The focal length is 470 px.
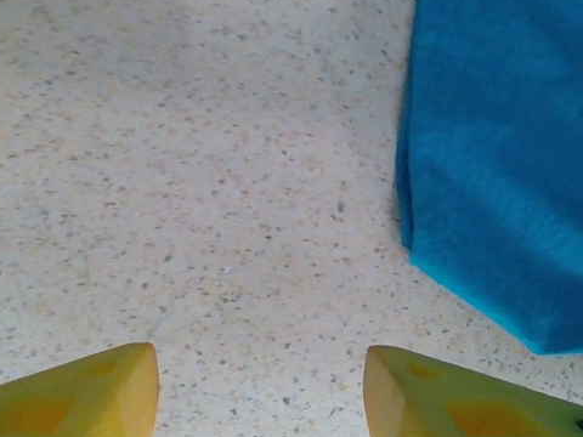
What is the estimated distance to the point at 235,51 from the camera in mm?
248

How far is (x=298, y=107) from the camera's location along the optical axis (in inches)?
9.86

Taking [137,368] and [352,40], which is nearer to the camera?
[137,368]

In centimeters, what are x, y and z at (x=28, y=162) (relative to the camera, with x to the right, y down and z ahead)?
(-14.1, -3.0, 24.0)

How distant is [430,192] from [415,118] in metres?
0.040

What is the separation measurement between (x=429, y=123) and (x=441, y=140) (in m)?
0.011

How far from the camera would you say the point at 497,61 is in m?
0.255

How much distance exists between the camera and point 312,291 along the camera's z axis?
25.1 cm

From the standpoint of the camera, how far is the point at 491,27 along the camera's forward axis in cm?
25.5

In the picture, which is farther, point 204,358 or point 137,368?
point 204,358

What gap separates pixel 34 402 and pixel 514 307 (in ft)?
0.787

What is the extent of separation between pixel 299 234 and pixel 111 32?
14.9 cm

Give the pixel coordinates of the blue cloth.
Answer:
(532, 125)

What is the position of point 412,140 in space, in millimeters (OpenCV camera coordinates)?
(63, -41, 251)

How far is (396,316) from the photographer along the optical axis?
0.255 meters

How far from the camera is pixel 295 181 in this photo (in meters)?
0.251

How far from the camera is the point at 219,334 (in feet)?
0.813
